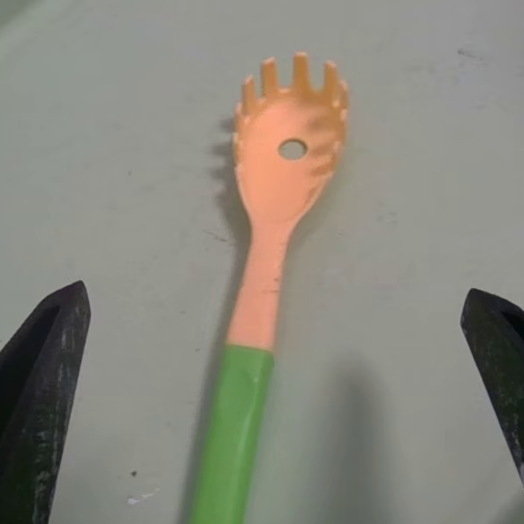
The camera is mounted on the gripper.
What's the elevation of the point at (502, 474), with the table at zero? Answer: about 0.0 cm
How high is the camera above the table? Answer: about 16.6 cm
